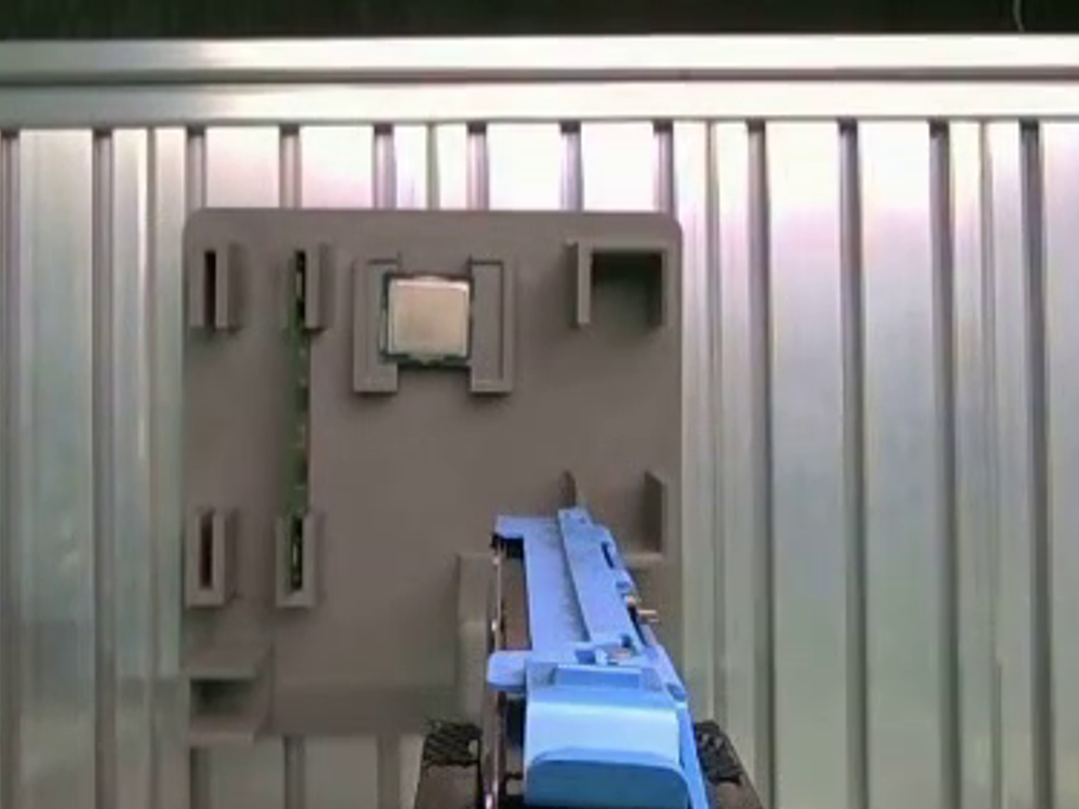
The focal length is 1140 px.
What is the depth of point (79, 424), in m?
0.475
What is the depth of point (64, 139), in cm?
47.8
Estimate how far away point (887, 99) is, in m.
0.486
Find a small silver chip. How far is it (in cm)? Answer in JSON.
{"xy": [427, 306], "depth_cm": 45.8}
